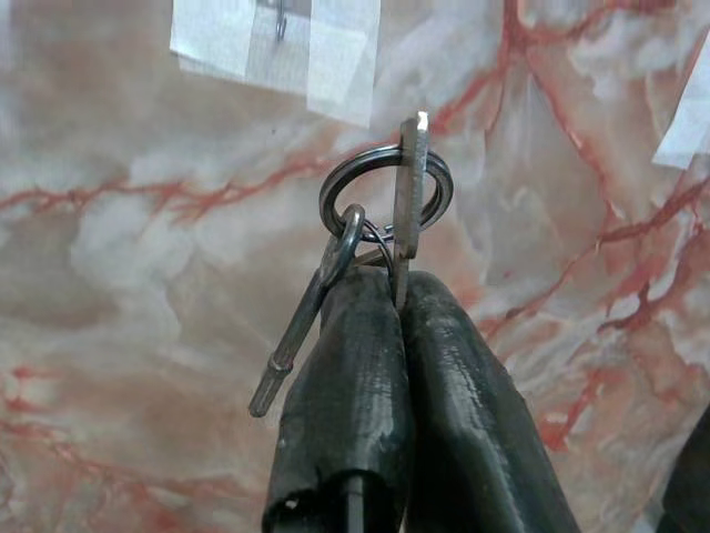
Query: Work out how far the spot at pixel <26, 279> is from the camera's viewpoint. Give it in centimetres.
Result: I'd estimate 22.8 cm.
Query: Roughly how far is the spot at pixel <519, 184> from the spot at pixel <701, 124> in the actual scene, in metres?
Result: Around 0.142 m.
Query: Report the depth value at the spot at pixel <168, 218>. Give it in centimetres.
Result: 23.5 cm, roughly.
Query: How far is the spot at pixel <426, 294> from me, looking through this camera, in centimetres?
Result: It's roughly 8.1 cm from the lens.
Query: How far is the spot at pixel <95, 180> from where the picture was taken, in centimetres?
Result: Approximately 21.8 cm.
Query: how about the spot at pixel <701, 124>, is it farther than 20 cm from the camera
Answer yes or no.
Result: yes
